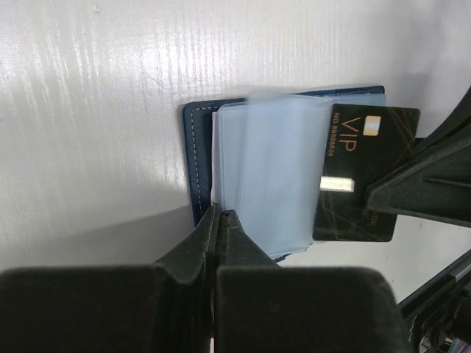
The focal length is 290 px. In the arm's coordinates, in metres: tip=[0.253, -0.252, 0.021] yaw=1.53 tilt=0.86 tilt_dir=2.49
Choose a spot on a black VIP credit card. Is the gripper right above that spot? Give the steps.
Black VIP credit card: at (370, 140)
Going straight down, the gripper lands at: (217, 212)
Offset right in the image ≈ 0.085 m
Offset up in the image ≈ 0.036 m
Image right, in the arm's axes = (cos(yaw), sin(yaw)) = (cos(1.53), sin(1.53)) = (0.041, 0.999)
Image up, in the arm's axes = (-sin(yaw), cos(yaw)) = (-0.999, 0.041)
Move = offset right × image right + offset up × image up = 0.085 × (0.041, 0.999) + 0.036 × (-0.999, 0.041) = (-0.032, 0.086) m
New position = tip + move = (0.253, -0.252) + (-0.032, 0.086) = (0.221, -0.166) m
Length of the move = √((-0.032)² + 0.086²) = 0.092 m
Lined up (within 0.02 m)? 0.092 ≥ 0.02, so no
